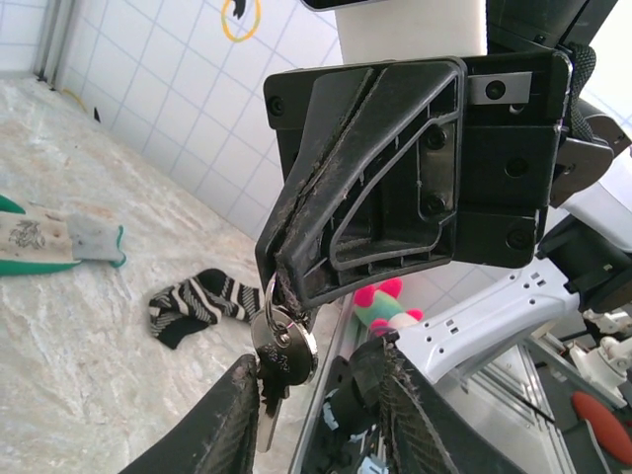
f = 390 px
Depth to the spot at x=596, y=368, please. Tell me briefly.
Roughly 1.164 meters.
Given the spot at x=64, y=450 and the spot at x=490, y=377, return the one farther from the camera. Answer in a sentence.
The spot at x=490, y=377 is further.
Estimate depth: the spot at x=166, y=250. Answer in a sentence.
Its depth is about 0.575 meters.
Where along the depth axis is the spot at x=363, y=136, counting from the camera? Answer in a sentence.
The depth is 0.097 meters.
What's the z-distance of the spot at x=59, y=168 from the camera? Tell me briefly.
Close to 0.571 meters.
what's the real distance the spot at x=225, y=300 to the spot at x=596, y=368
Tell me briefly.
Around 1.200 meters, point to point.
Is the separation between the spot at x=225, y=300 and the camera under 1 meter?
Yes.
